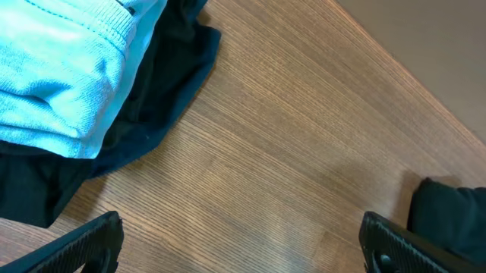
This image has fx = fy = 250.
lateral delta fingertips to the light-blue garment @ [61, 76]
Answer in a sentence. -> Measured left/right from the fingertips, the light-blue garment @ [61, 76] sits 80 mm to the left.
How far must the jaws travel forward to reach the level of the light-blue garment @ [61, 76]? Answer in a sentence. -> Along the tool axis, the light-blue garment @ [61, 76] sits beyond the tool tip by 38 mm.
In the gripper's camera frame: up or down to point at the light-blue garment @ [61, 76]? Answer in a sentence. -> In my own camera frame, to point at the light-blue garment @ [61, 76] I have to go up.
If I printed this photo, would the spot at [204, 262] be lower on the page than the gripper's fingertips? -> Yes.
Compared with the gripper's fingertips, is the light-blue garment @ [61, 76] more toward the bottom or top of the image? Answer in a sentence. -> The light-blue garment @ [61, 76] is nearer the top of the image than the gripper's fingertips.
